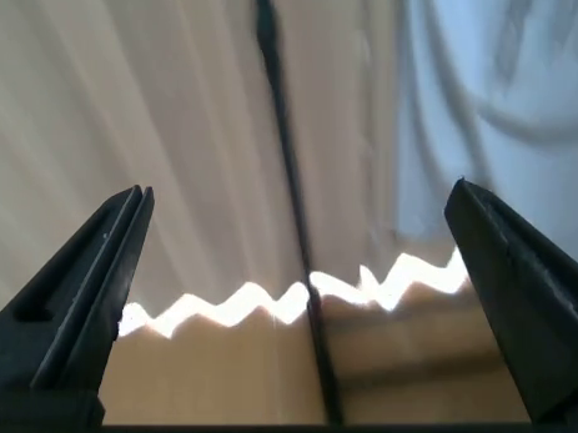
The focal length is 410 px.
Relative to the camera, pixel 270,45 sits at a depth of 19.4 inches.
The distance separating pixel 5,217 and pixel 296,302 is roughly 29.9 inches.
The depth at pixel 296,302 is 45.9 inches.
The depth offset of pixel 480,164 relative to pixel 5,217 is -6.7 inches.
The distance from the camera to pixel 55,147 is 30.3 inches.
